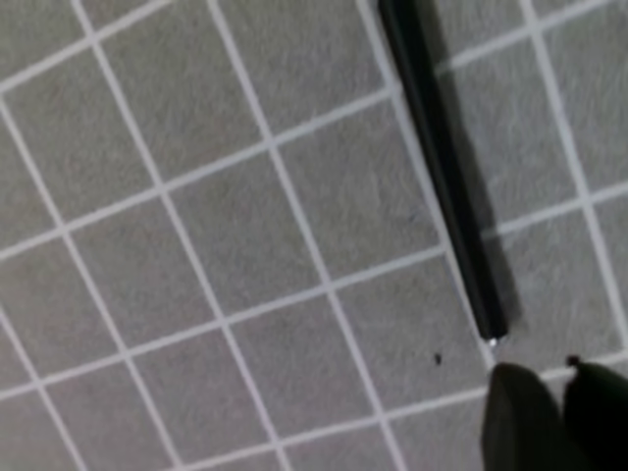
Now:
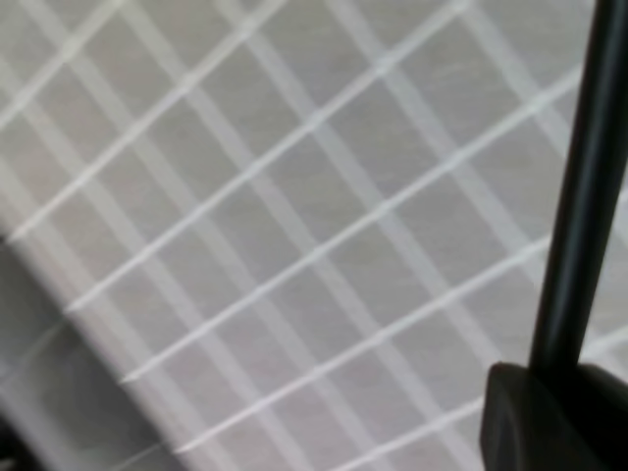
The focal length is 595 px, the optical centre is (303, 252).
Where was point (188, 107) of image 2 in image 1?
out of view
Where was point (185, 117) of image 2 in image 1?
out of view
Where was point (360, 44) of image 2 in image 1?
out of view
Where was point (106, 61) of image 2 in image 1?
out of view
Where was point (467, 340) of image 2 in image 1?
[106, 320]
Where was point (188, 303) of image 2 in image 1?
out of view
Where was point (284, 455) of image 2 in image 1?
out of view
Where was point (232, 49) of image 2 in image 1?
out of view
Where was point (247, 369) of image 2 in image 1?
out of view
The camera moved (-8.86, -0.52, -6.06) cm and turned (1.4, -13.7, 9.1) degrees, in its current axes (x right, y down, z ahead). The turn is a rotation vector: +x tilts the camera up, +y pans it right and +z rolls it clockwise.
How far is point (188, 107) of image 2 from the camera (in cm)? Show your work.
Match in image 1: out of view, so can't triangulate
Depth ≈ 28.1 cm
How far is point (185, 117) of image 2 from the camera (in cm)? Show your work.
Match in image 1: out of view, so can't triangulate
Depth ≈ 28.4 cm
